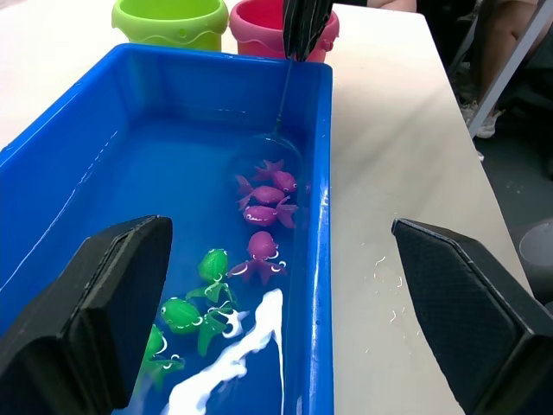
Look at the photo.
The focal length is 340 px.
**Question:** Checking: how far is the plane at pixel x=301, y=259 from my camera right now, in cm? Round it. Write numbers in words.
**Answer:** not visible

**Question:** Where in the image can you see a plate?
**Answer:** no plate visible

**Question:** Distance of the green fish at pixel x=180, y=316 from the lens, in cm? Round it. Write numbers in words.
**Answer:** eighteen centimetres

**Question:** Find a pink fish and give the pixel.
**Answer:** x=265, y=195

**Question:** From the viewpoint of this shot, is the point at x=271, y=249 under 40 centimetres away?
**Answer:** yes

